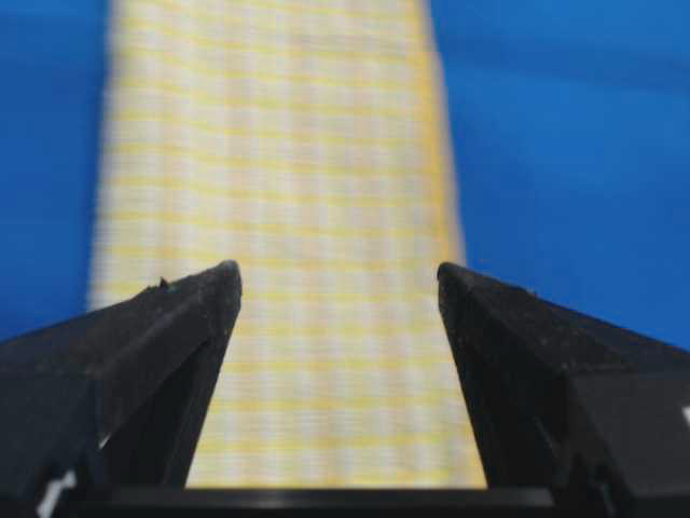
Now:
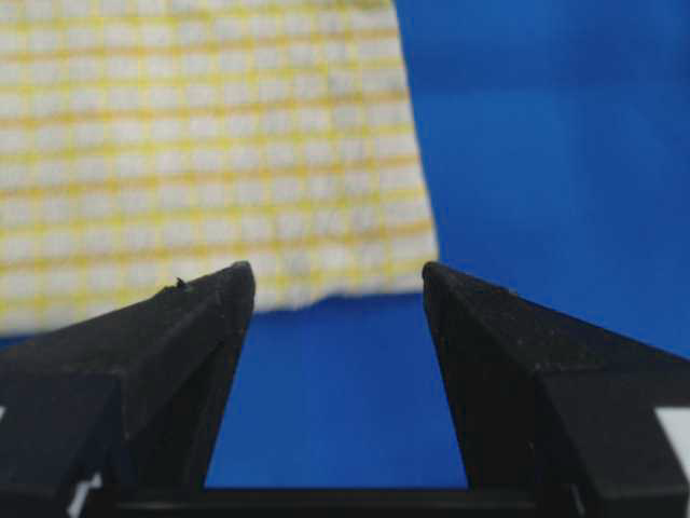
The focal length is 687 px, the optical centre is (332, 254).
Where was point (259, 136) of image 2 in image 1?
[381, 75]
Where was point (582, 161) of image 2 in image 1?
[642, 148]
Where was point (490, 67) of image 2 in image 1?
[568, 65]
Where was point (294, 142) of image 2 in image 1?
[410, 85]
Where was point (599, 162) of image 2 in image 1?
[656, 151]
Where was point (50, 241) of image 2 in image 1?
[197, 118]
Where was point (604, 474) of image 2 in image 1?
on the gripper
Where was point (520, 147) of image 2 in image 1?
[591, 127]
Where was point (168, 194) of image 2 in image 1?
[302, 102]
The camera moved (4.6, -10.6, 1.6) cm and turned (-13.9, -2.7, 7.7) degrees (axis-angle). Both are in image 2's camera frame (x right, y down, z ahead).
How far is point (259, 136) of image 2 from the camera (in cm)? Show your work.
In image 1: (381, 75)
Lens distortion: small
Without the rotation = (381, 75) rotated by (13.9, 2.7, -7.7) degrees = (381, -128)
Shift in y = -128 - 136 = -264 px
Pixels from centre = -128 - 254 = -382 px
Depth = (focal length * move down - pixels from centre * move ahead) / shift = (687 * (-10.6) - (-382) * 1.6) / (-264) = (-7282.2 - (-611.2)) / (-264) = -6671 / (-264) = 25.3 cm
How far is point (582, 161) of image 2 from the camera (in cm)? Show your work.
In image 1: (642, 148)
Lens distortion: small
Without the rotation = (642, 148) rotated by (13.9, 2.7, -7.7) degrees = (678, -86)
Shift in y = -86 - 161 = -247 px
Pixels from centre = -86 - 254 = -340 px
Depth = (focal length * move down - pixels from centre * move ahead) / shift = (687 * (-10.6) - (-340) * 1.6) / (-247) = (-7282.2 - (-544)) / (-247) = -6738.2 / (-247) = 27.3 cm
